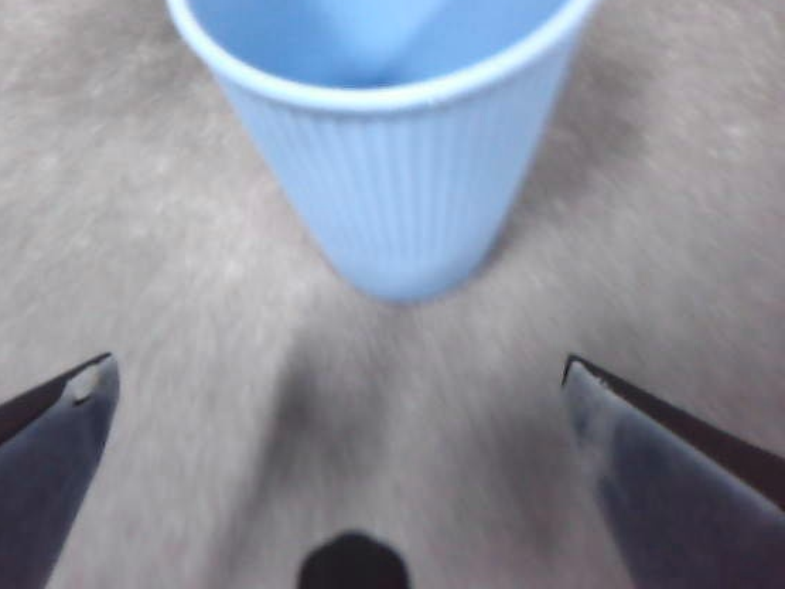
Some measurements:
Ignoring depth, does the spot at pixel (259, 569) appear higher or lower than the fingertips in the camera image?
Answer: lower
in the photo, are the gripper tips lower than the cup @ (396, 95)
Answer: yes
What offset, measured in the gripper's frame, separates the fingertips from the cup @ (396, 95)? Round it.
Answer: 1 centimeter right, 6 centimeters up, 2 centimeters back
